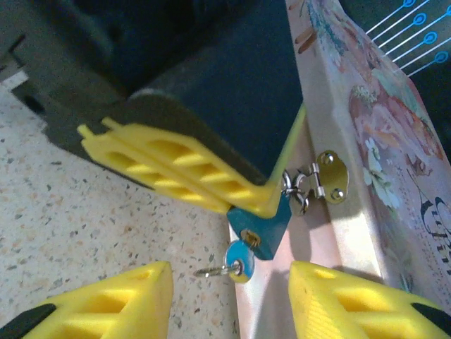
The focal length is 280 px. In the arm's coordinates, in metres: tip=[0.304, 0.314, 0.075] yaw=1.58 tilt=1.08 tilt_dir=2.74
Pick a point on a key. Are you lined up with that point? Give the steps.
Key: pixel (238, 264)
Going straight down, the gripper lands at: (155, 288)
Gap right in the image: about 0.008 m
Gap up in the image: about 0.005 m
Image right, in the arm's axes = (cos(yaw), sin(yaw)) = (cos(1.58), sin(1.58)) = (-0.009, 1.000)
Image up, in the arm's axes = (-sin(yaw), cos(yaw)) = (-1.000, -0.009)
Move = gap right * image right + gap up * image up = 0.008 * (-0.009, 1.000) + 0.005 * (-1.000, -0.009) = (-0.005, 0.008) m
Target = tip + move = (0.304, 0.314) + (-0.005, 0.008) = (0.299, 0.322) m
Length of the move = sqrt((-0.005)^2 + 0.008^2) = 0.009 m
Lined up (within 0.02 m)? 0.009 < 0.02, so yes
